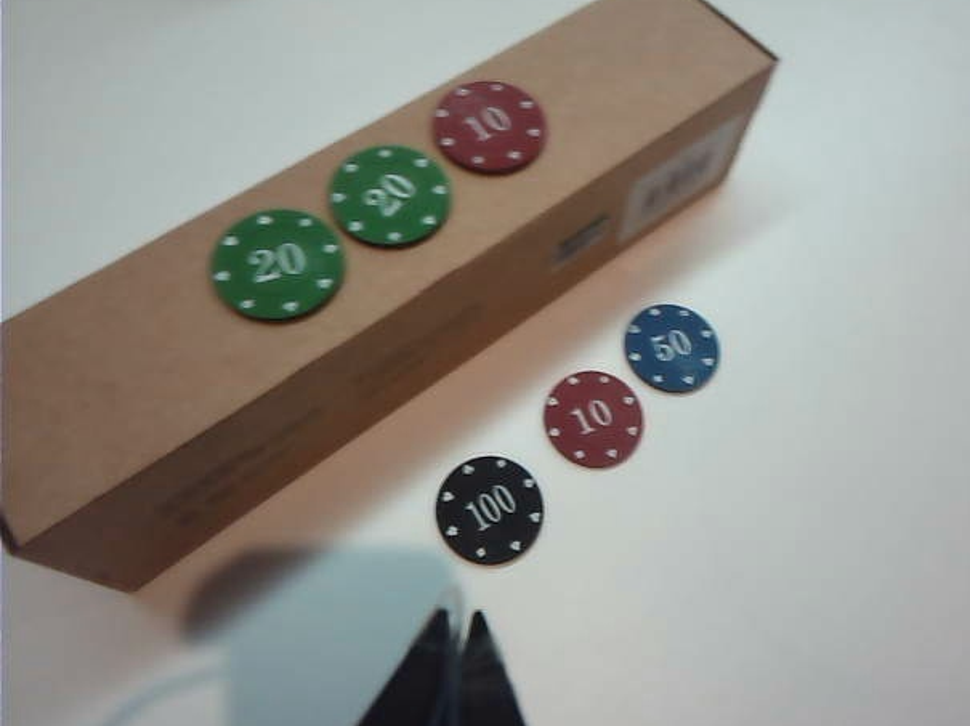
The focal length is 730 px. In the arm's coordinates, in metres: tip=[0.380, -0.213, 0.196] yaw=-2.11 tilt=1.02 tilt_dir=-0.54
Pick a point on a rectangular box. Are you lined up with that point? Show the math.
Rectangular box: pixel (162, 380)
Spot straight below the gripper: (486, 712)
Gap right in the image ≈ -0.091 m
Gap up in the image ≈ 0.077 m
Image right, in the arm's axes = (cos(yaw), sin(yaw)) = (cos(-2.11), sin(-2.11)) = (-0.513, -0.858)
Image up, in the arm's axes = (-sin(yaw), cos(yaw)) = (0.858, -0.513)
Move = gap right × image right + gap up × image up = -0.091 × (-0.513, -0.858) + 0.077 × (0.858, -0.513) = (0.113, 0.039) m
Goal = tip + move = (0.380, -0.213) + (0.113, 0.039) = (0.493, -0.174) m
Distance to move = √(0.113² + 0.039²) = 0.120 m
Lined up (within 0.02 m)? 0.120 ≥ 0.02, so no
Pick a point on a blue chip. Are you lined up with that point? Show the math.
Blue chip: pixel (672, 350)
Spot straight below the gripper: (486, 712)
Gap right in the image ≈ 0.068 m
Gap up in the image ≈ 0.130 m
Image right, in the arm's axes = (cos(yaw), sin(yaw)) = (cos(-2.11), sin(-2.11)) = (-0.513, -0.858)
Image up, in the arm's axes = (-sin(yaw), cos(yaw)) = (0.858, -0.513)
Move = gap right × image right + gap up × image up = 0.068 × (-0.513, -0.858) + 0.130 × (0.858, -0.513) = (0.077, -0.125) m
Goal = tip + move = (0.380, -0.213) + (0.077, -0.125) = (0.457, -0.338) m
Distance to move = √(0.077² + (-0.125)²) = 0.147 m
Lined up (within 0.02 m)? 0.147 ≥ 0.02, so no
